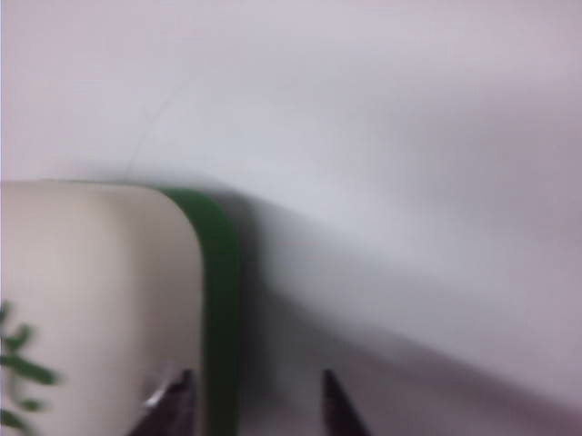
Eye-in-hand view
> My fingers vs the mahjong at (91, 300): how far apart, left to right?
That's 40 millimeters to the left.
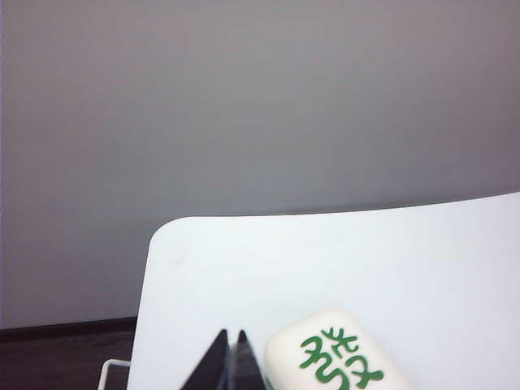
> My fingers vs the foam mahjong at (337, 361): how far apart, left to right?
That's 60 millimeters to the right.
